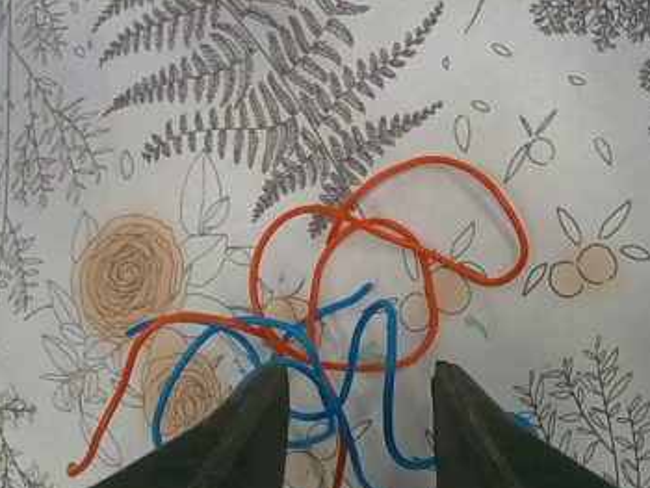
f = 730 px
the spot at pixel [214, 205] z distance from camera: 21.6cm
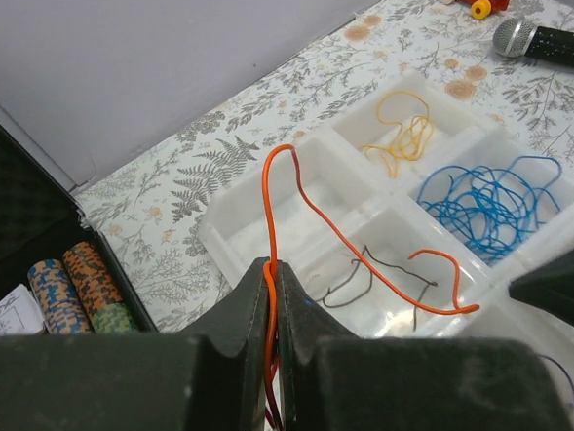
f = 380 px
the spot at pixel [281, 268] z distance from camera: 13.0cm
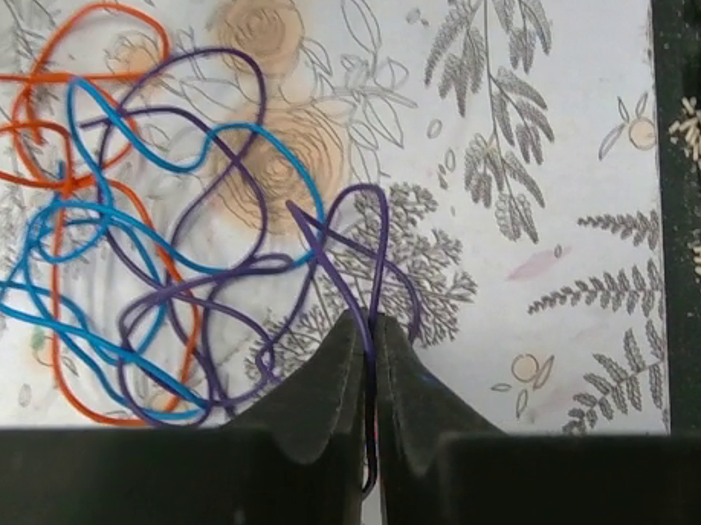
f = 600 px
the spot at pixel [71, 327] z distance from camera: 17.9cm
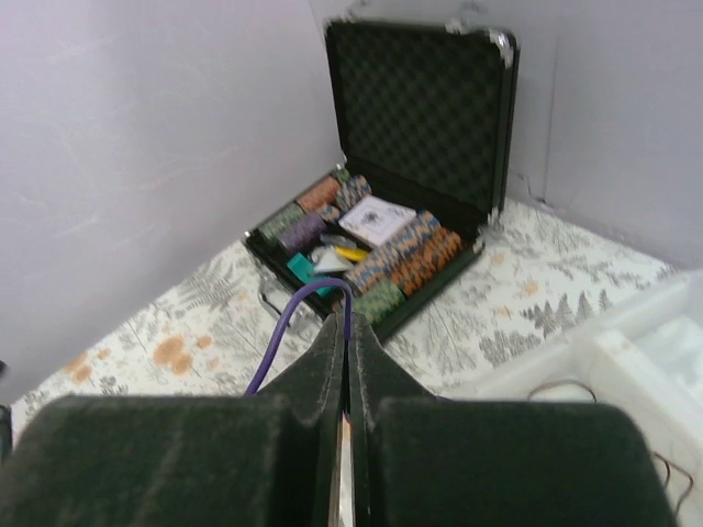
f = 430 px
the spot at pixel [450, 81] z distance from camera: 46.8cm
